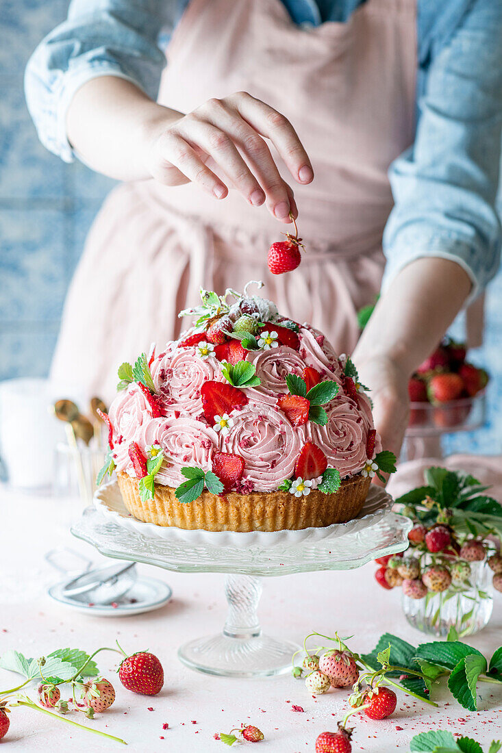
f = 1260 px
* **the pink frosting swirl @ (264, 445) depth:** 97 cm
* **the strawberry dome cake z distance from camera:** 97 cm
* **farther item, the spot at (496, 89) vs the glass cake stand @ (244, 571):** the spot at (496, 89)
